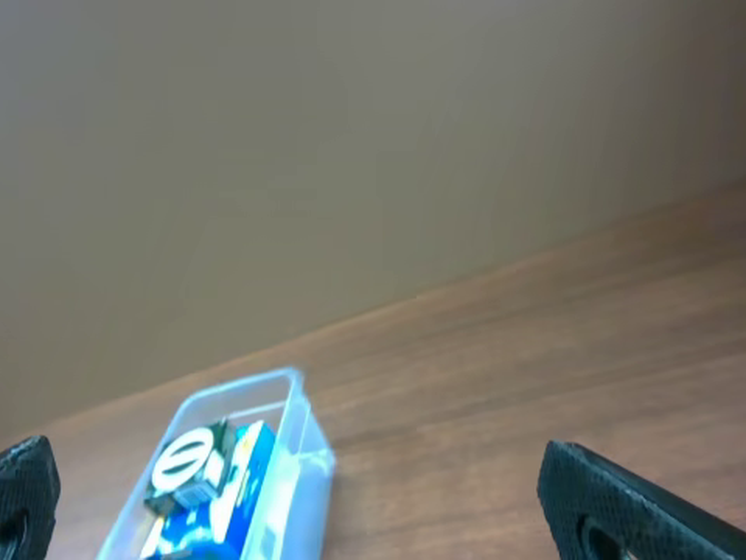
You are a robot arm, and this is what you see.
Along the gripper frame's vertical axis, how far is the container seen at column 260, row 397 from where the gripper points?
Shift 224 millimetres down.
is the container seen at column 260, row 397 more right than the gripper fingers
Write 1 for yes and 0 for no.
0
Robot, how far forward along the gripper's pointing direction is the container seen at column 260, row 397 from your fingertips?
Close to 308 millimetres.
